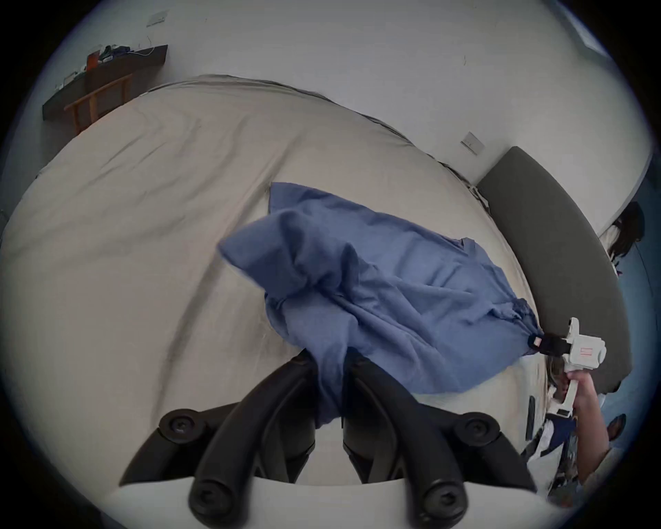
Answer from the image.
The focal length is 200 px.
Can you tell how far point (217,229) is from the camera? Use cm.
Somewhere near 21.0cm.

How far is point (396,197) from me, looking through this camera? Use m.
Close to 0.431m.

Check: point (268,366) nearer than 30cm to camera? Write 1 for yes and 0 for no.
1

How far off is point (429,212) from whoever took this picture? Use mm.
474mm or so.

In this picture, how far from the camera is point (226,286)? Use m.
About 0.185m from the camera.

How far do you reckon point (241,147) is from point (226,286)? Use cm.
The distance is about 28.8cm.

